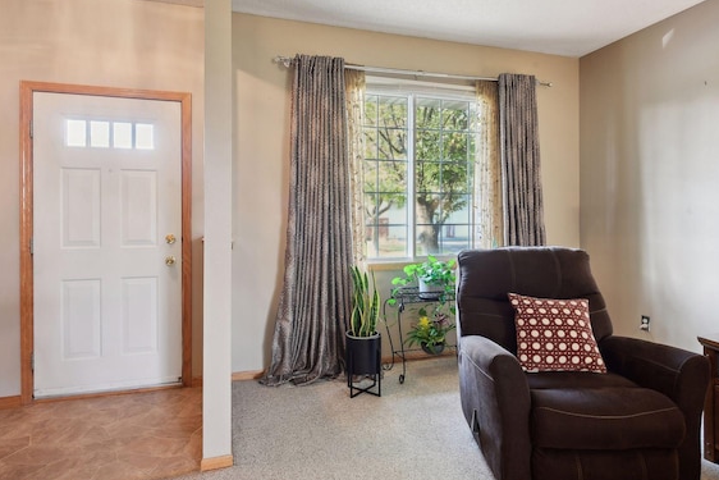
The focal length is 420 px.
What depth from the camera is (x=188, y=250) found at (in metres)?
2.92

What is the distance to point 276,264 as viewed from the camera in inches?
124

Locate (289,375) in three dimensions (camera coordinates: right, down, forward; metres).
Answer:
(-0.51, 0.98, 3.00)

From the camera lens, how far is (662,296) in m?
3.22

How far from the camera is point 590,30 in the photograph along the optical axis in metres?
3.33

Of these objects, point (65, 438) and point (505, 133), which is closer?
point (65, 438)

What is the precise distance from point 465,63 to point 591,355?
2.63 meters

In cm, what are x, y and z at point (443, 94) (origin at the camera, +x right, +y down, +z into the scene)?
(72, -125, 356)

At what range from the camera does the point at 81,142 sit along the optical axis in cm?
272

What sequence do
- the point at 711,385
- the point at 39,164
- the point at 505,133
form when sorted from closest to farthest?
the point at 711,385 → the point at 39,164 → the point at 505,133

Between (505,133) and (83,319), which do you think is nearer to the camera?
(83,319)

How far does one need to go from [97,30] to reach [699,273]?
4.43m

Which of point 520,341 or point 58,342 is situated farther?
point 58,342

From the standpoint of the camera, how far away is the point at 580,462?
1.67 meters

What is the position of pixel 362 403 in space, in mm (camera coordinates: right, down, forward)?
(19, 1044, 2647)

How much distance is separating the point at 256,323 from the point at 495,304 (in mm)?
1738

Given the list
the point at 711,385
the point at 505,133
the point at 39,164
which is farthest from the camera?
the point at 505,133

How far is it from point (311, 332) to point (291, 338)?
16cm

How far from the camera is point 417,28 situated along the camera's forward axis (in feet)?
10.9

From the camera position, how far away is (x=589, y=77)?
3829 mm

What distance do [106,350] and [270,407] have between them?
121 centimetres

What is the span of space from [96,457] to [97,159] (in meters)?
1.82

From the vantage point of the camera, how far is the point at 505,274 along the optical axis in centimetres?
234
